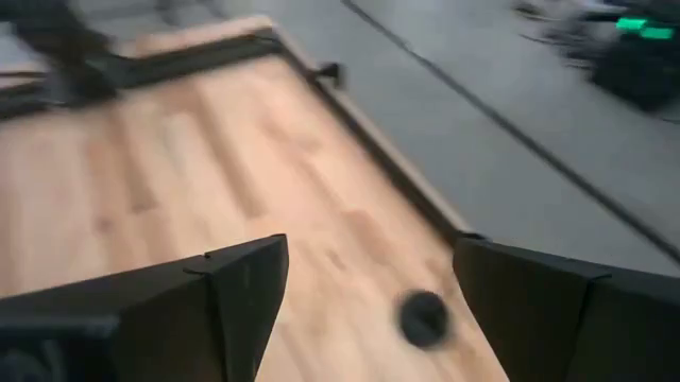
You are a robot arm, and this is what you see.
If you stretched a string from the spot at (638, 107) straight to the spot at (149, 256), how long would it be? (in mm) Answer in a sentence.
The segment joining the spot at (638, 107) and the spot at (149, 256) has a length of 2855 mm.
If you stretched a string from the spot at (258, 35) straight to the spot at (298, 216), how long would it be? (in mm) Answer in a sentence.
The segment joining the spot at (258, 35) and the spot at (298, 216) has a length of 481 mm.
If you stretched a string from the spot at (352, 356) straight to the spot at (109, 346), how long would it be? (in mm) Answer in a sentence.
The segment joining the spot at (352, 356) and the spot at (109, 346) has a length of 379 mm.
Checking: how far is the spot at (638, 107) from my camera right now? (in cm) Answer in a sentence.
The camera sees the spot at (638, 107) at a depth of 219.4 cm.
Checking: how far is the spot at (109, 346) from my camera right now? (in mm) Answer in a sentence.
The spot at (109, 346) is at a depth of 40 mm.
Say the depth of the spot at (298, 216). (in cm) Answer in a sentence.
In camera coordinates, the spot at (298, 216) has a depth of 48.8 cm.
